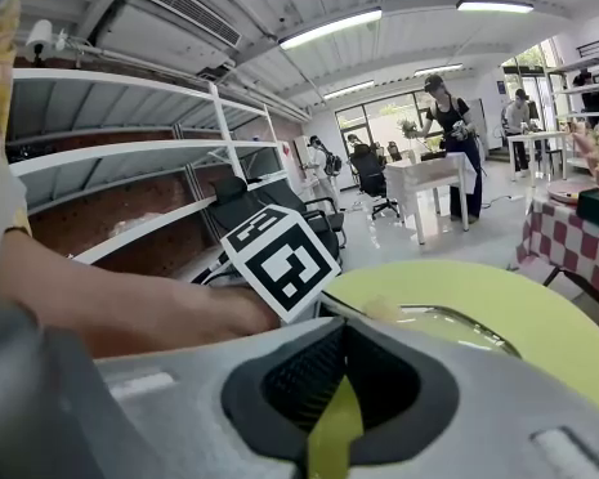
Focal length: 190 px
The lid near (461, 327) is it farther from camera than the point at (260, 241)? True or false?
True
